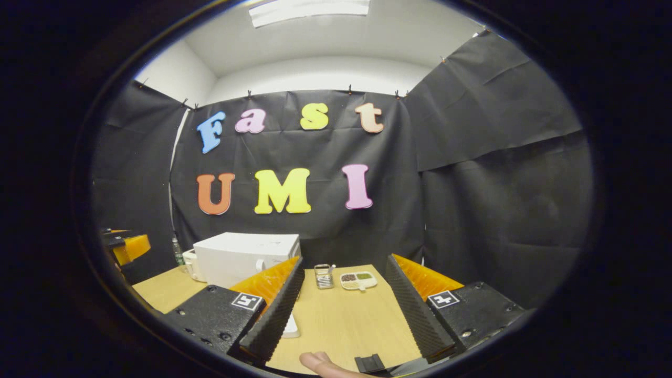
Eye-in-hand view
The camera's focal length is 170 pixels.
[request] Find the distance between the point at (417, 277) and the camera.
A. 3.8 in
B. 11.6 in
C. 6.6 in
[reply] A
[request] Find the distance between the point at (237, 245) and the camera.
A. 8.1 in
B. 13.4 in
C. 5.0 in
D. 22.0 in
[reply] D
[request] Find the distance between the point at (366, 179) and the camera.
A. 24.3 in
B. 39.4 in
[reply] B
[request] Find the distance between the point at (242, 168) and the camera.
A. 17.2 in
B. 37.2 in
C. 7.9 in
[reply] B
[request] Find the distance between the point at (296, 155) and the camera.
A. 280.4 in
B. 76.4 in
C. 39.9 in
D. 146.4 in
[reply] C
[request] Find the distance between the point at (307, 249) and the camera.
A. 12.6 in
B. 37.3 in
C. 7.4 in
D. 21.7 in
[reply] B
